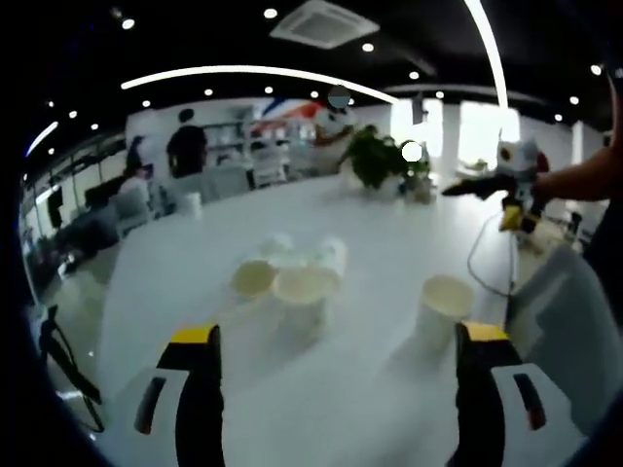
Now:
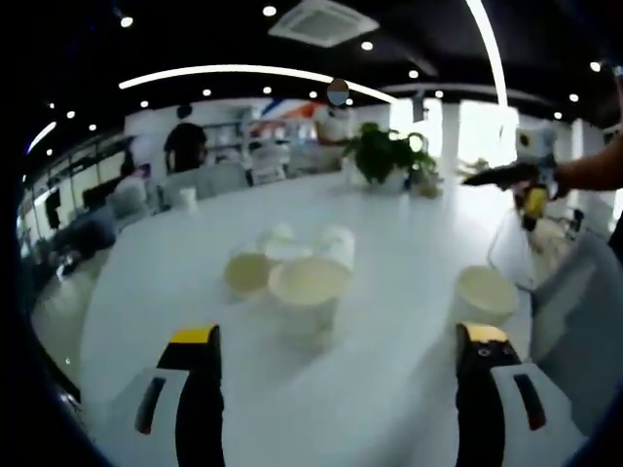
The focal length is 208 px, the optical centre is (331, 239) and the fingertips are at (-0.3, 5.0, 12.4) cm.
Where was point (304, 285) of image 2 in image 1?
[300, 289]
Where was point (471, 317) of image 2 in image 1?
[434, 321]
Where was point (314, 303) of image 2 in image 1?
[310, 302]
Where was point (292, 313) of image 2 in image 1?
[291, 312]
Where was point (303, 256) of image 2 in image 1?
[299, 266]
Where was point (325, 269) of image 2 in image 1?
[317, 277]
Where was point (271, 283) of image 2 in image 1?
[274, 287]
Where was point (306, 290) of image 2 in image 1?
[302, 293]
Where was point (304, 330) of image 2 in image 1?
[300, 324]
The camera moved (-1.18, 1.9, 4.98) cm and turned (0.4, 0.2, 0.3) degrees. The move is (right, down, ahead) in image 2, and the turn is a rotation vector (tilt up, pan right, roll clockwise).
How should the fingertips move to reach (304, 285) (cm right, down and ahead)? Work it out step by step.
Match in image 1: (300, 289)
Lens distortion: small
With the camera's turn undone = (300, 289) rotated by (-0.4, -0.2, -0.3) degrees = (299, 291)
Parallax in y = 291 − 285 = 6 px, too small to triangulate
Estimated depth ≈ 19.8 cm
Right of the camera = (x − centre x) × depth / focal length = (304 − 331) × 19.8 / 208 = -2.6 cm
Down from the camera = (y − centre y) × depth / focal length = (285 − 239) × 19.8 / 208 = 4.4 cm
Offset = (right, down, depth) − fingertips = (-2.6, 4.4, 19.8) − (-0.3, 5.0, 12.4) = (-2.3, -0.6, 7.4) cm
Between the fingers? no
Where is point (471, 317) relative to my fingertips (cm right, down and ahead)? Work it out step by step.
Match in image 1: (434, 321)
Lens distortion: too large to triangulate
Estimated depth ≈ 14.2 cm
Right of the camera ≈ 12.3 cm
Down from the camera ≈ 6.9 cm
Offset = (right, down, depth) − fingertips = (12.3, 6.9, 14.2) − (-0.3, 5.0, 12.4) = (12.6, 1.9, 1.8) cm
Between the fingers? no
